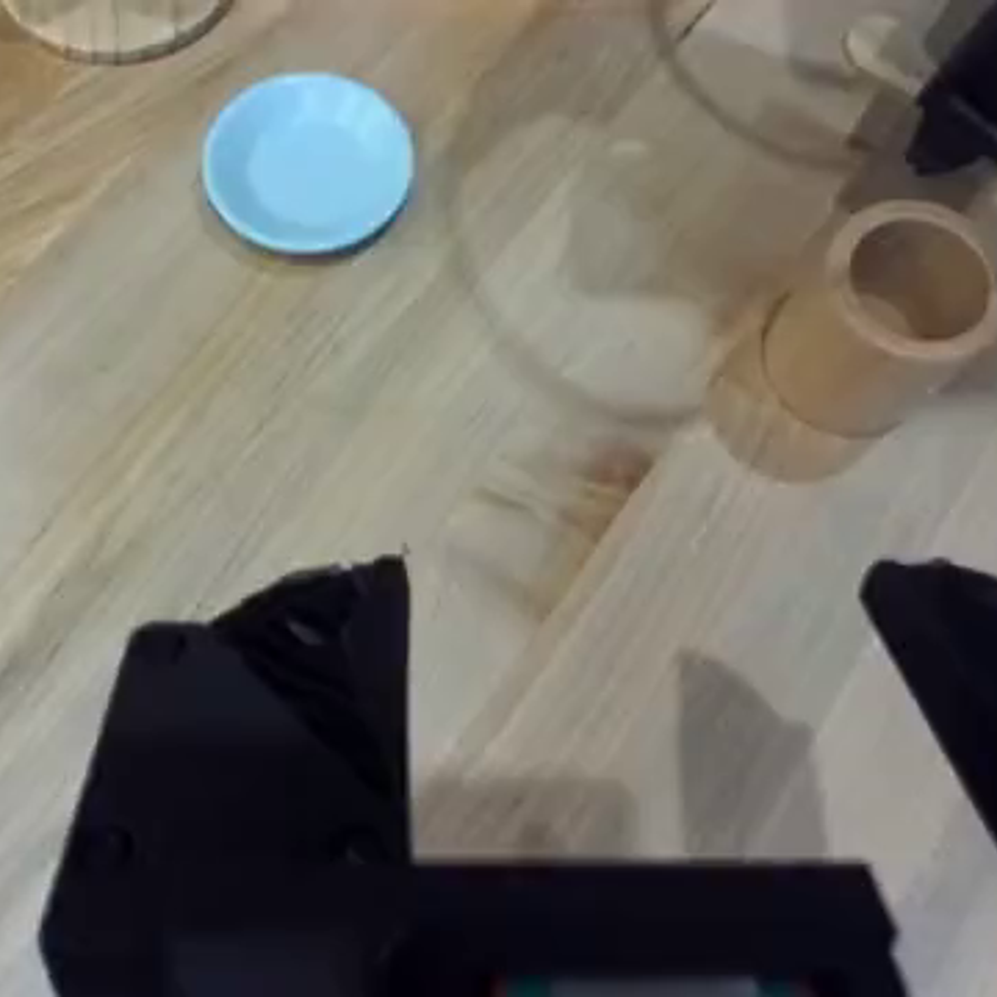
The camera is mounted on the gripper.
**How wide is the wooden cup at [857, 330], so I know how far to open the claw, in inches? No need to be exact.**
2 inches.

**Can you tell how far the wooden cup at [857, 330] is from the camera, in inches? No need to be exact.**
12 inches.

